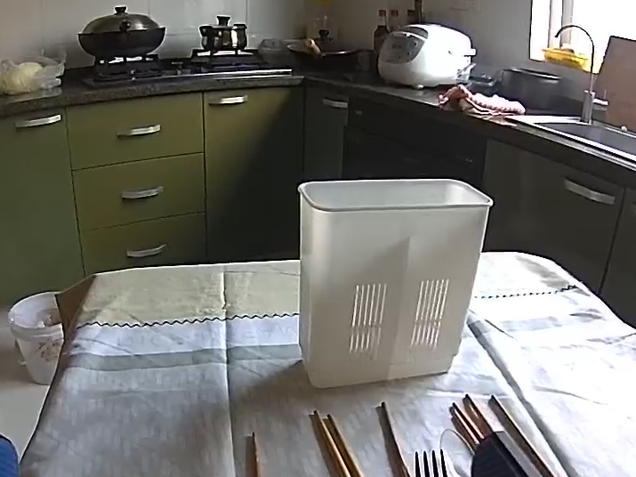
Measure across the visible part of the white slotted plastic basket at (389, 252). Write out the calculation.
True size ≈ 16.5 cm
Edge pixels: (395, 180), (396, 378)
Size in the image = sqrt((396 - 395)^2 + (378 - 180)^2) = 198 px
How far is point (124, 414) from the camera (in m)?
0.42
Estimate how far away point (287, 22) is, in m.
2.33
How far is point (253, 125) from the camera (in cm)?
190.7
